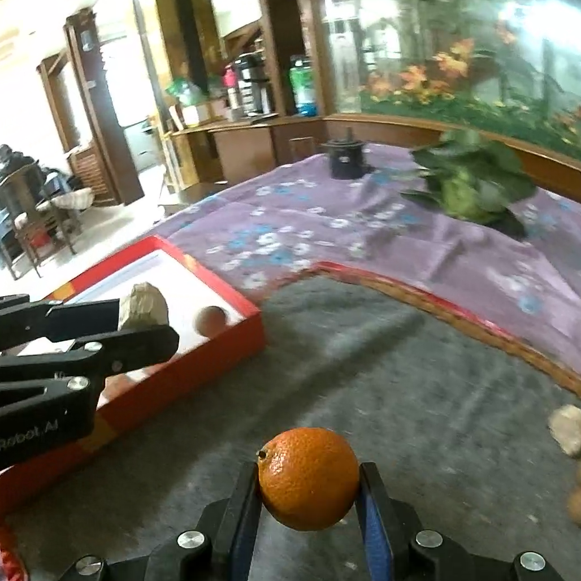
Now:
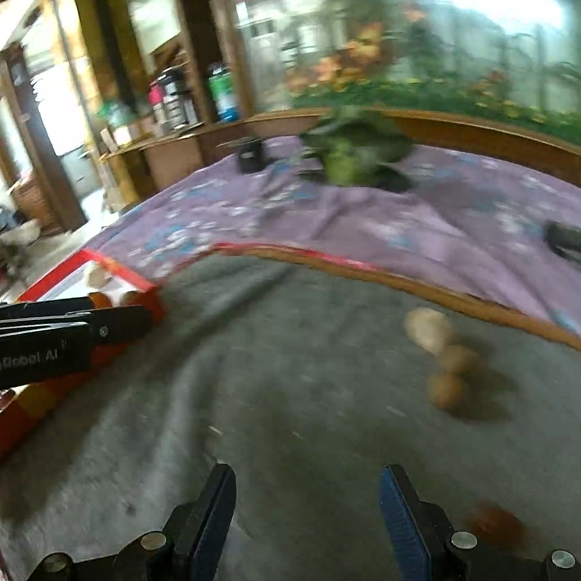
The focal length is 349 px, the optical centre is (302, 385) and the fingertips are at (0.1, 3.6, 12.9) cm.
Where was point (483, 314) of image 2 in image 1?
out of view
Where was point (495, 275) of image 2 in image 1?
out of view
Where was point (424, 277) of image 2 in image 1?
[559, 356]
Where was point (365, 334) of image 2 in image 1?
[504, 419]
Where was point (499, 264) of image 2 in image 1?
out of view
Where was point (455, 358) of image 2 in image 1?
out of view
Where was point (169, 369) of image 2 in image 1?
[276, 427]
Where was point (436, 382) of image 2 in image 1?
[578, 496]
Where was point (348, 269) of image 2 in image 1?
[484, 332]
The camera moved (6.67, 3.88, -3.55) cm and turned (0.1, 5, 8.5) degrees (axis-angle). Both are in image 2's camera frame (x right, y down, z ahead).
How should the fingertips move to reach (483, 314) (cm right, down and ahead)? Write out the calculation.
Match in image 1: out of view, so can't triangulate
Estimated depth ≈ 22.2 cm
Right of the camera ≈ 12.9 cm
Down from the camera ≈ -5.1 cm
Offset = (right, down, depth) − fingertips = (12.9, -5.1, 22.2) − (0.1, 3.6, 12.9) = (12.8, -8.7, 9.3) cm
Is that point where the fingertips would close? no
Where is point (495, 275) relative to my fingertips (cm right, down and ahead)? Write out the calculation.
Match in image 1: out of view, so can't triangulate
Estimated depth ≈ 24.9 cm
Right of the camera ≈ 16.1 cm
Down from the camera ≈ -9.2 cm
Offset = (right, down, depth) − fingertips = (16.1, -9.2, 24.9) − (0.1, 3.6, 12.9) = (16.0, -12.8, 12.0) cm
Is that point where the fingertips would close? no
